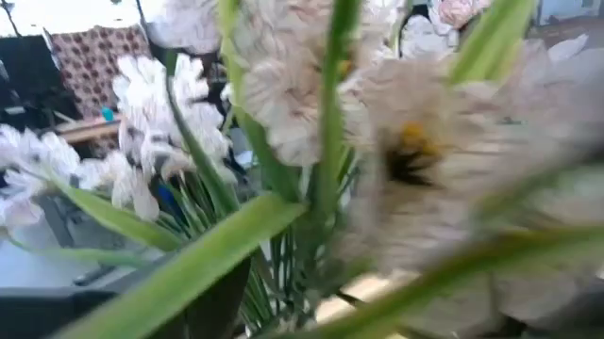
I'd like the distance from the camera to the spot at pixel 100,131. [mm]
The depth is 1747 millimeters.
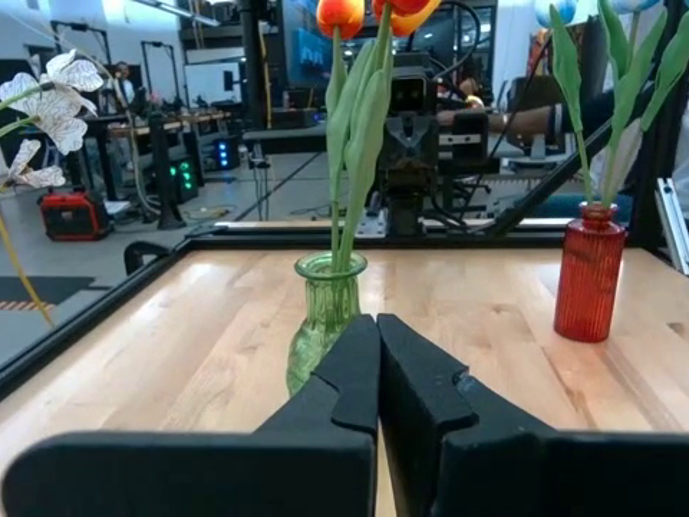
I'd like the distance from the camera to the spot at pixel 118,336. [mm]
The depth is 512 millimeters.
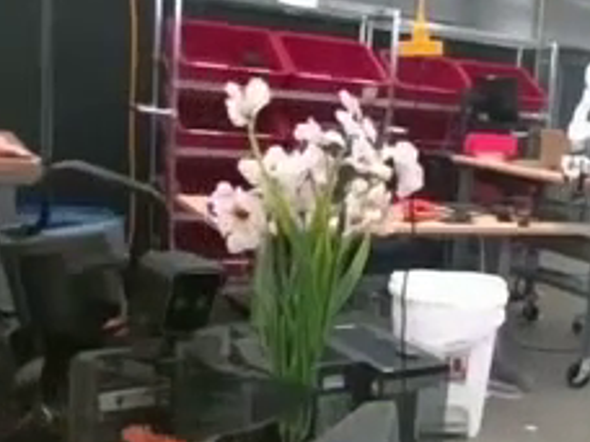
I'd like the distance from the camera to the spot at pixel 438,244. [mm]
The depth is 3844 millimeters.
